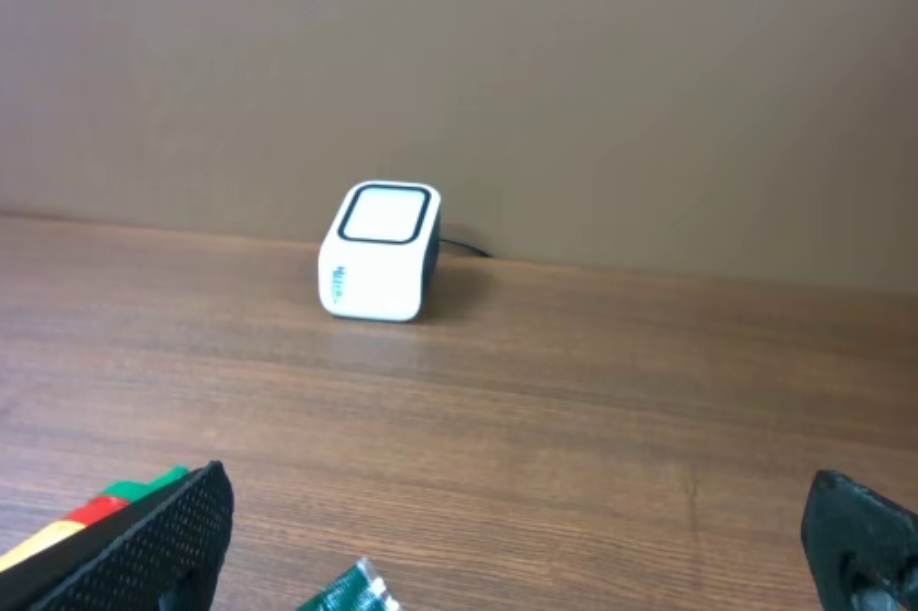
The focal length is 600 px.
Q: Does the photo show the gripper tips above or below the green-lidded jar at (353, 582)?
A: In the photo, the gripper tips are above the green-lidded jar at (353, 582).
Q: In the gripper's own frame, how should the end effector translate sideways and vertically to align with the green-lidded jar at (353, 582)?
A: The sideways and vertical offset from the gripper's axis to the green-lidded jar at (353, 582) is 78 mm left and 176 mm down.
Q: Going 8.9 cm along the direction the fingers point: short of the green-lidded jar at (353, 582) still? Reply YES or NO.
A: YES
